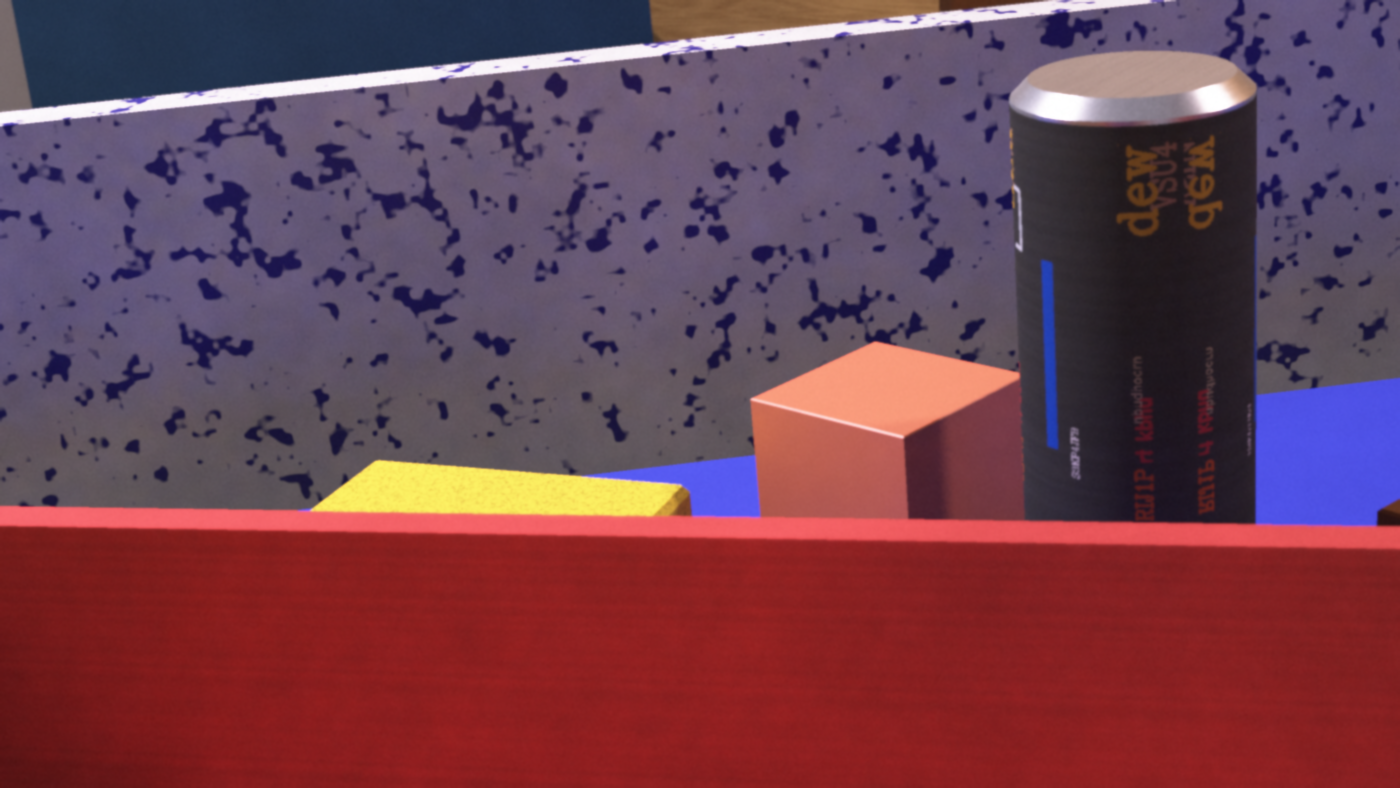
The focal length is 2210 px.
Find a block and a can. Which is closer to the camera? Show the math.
Block: at (891, 440), depth ≈ 52.4 cm
Can: at (1136, 288), depth ≈ 47.0 cm
Compare the depths: 47.0 < 52.4
Answer: can
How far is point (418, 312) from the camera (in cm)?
70.8
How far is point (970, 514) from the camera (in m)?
0.547
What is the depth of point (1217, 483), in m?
0.489
